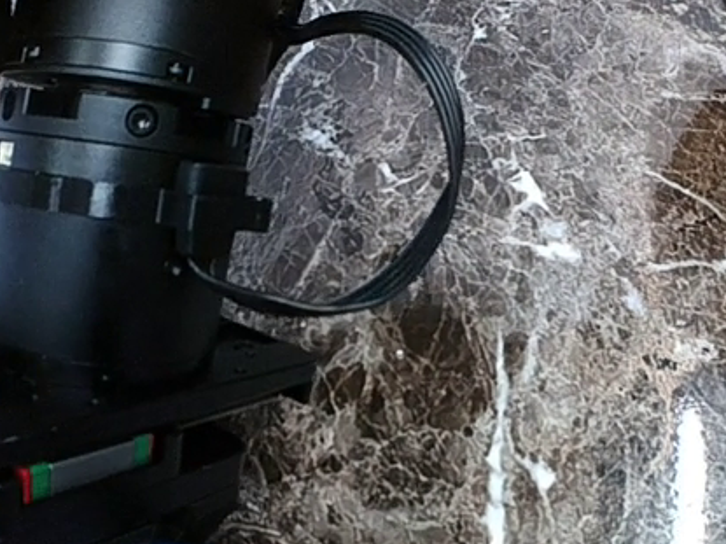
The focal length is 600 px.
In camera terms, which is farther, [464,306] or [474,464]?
[464,306]

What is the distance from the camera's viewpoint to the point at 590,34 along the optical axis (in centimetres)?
25.4

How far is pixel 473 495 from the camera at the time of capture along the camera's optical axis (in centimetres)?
16.6

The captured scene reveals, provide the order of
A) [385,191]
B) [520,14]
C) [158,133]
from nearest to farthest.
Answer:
[158,133] → [385,191] → [520,14]

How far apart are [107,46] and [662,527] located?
0.595 feet

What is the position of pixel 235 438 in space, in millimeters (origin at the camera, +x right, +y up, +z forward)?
(-30, -39, 137)

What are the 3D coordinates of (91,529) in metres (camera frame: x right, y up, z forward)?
(-0.051, -0.048, 0.097)

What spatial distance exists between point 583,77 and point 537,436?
0.155m

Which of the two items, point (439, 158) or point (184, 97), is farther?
point (439, 158)

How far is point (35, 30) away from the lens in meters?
0.092

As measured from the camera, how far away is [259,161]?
25.1cm

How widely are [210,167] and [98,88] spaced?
0.026 m

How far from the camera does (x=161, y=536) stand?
0.124 m

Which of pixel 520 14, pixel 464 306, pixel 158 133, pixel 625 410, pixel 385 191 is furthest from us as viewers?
pixel 520 14

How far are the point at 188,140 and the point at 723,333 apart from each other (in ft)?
0.561

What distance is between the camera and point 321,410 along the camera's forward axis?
0.189 m

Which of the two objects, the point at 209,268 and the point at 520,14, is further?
the point at 520,14

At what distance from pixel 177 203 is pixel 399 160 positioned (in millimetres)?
143

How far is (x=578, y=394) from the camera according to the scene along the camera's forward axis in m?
0.175

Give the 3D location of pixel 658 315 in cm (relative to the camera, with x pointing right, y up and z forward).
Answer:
(9.8, -1.3, 18.2)

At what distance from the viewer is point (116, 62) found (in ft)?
0.303

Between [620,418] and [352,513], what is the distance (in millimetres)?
86

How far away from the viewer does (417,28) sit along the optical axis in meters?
0.276
